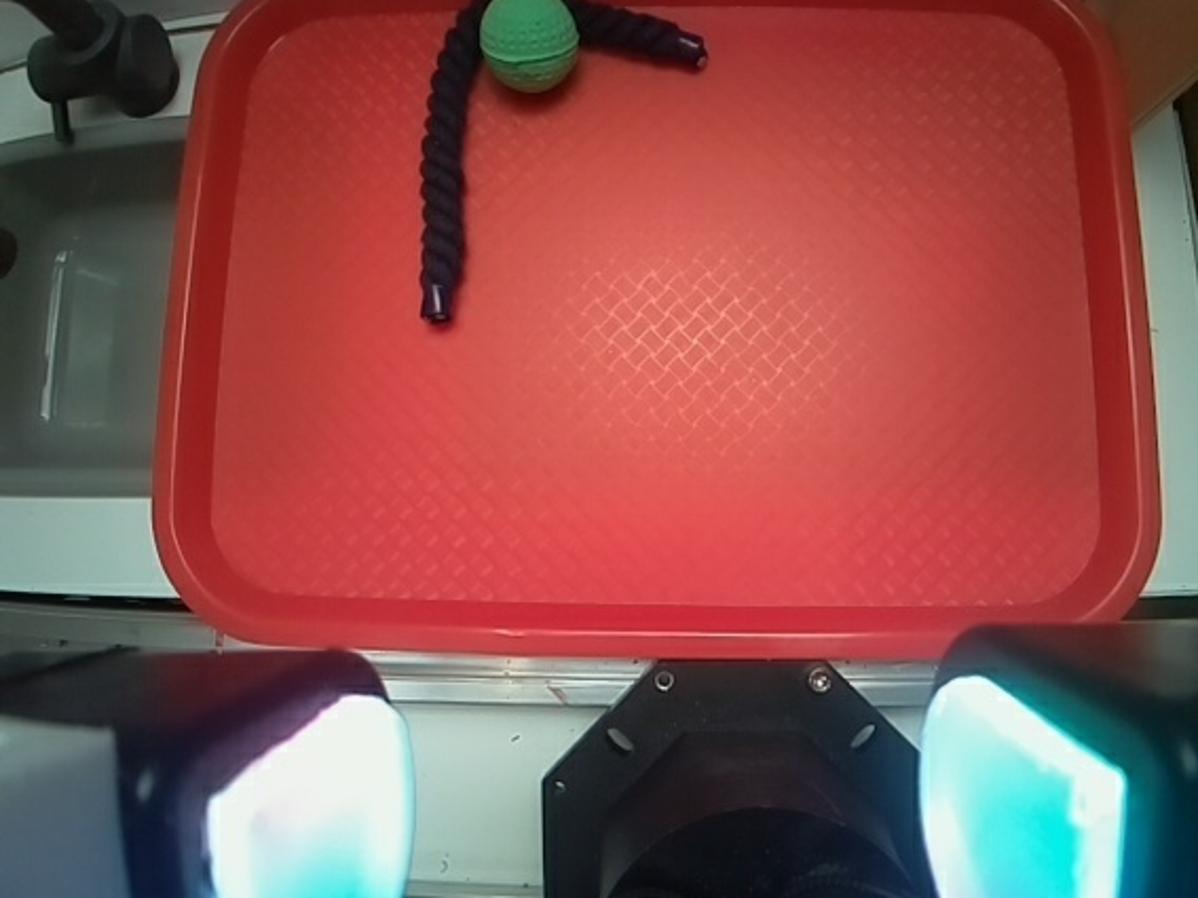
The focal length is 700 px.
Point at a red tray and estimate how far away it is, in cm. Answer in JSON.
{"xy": [677, 609], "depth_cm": 29.1}
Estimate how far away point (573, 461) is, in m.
0.301
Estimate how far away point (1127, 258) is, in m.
0.294
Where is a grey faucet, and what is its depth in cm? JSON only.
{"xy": [87, 51], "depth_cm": 29.3}
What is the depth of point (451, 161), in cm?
31.0
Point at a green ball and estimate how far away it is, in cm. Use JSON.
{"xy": [529, 36], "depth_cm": 30.0}
